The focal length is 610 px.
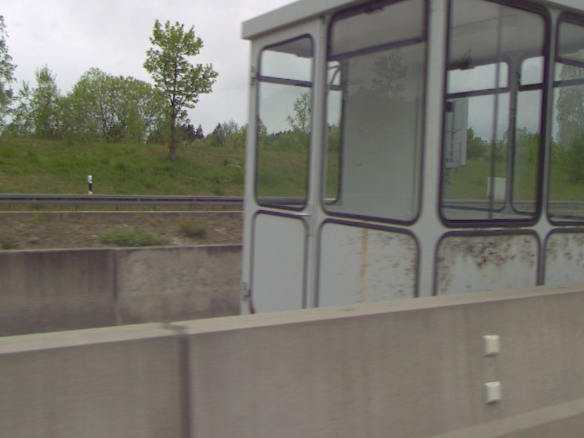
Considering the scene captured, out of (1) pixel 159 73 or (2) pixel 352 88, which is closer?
(2) pixel 352 88

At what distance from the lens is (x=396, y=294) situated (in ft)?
13.0

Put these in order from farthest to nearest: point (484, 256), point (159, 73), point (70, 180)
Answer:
point (159, 73) → point (70, 180) → point (484, 256)

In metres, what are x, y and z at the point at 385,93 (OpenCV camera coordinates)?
(0.94, -1.24, 6.35)

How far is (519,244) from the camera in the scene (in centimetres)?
425

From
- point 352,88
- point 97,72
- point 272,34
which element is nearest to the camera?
point 272,34

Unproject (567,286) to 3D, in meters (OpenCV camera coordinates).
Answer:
(1.97, 0.46, 4.61)

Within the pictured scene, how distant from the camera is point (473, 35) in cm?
483

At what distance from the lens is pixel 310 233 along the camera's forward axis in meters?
4.71

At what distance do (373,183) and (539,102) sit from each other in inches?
89.8

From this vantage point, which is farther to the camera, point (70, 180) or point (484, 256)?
point (70, 180)

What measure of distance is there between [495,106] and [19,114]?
34.2 m

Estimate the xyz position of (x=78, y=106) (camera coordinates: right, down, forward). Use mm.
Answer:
(-12050, -6102, 33664)

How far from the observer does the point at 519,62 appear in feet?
19.0

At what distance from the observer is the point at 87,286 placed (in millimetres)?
5868

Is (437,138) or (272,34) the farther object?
(272,34)

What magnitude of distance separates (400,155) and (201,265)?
240cm

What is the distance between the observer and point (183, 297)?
21.3 ft

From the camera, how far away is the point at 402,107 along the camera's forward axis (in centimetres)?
654

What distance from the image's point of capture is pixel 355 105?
614 cm

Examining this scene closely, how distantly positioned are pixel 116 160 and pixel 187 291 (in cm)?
2384

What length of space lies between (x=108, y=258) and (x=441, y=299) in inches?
138

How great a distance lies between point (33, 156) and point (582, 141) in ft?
148
